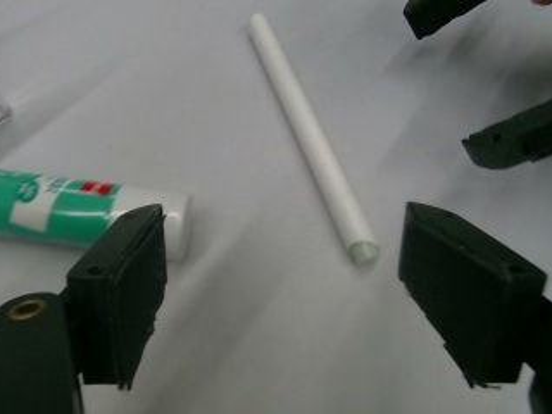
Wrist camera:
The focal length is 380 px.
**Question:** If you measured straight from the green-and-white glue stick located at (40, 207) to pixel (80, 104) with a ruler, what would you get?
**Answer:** approx. 2.9 in

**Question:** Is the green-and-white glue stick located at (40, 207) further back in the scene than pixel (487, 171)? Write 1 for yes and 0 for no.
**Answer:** 0

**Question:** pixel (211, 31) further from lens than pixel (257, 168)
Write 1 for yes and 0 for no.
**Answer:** 1

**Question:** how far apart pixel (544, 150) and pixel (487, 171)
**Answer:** approx. 1.8 in

